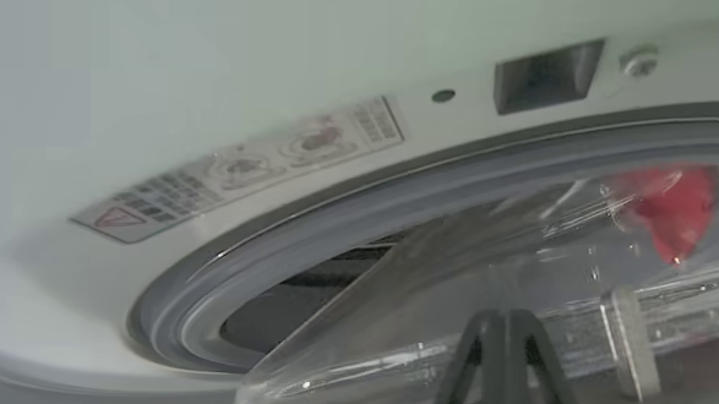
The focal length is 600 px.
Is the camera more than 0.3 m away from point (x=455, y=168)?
No

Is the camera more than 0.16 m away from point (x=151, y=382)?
Yes

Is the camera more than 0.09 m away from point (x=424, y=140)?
Yes

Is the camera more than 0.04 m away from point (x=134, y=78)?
Yes

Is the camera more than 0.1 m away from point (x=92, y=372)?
Yes

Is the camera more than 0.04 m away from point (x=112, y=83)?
Yes

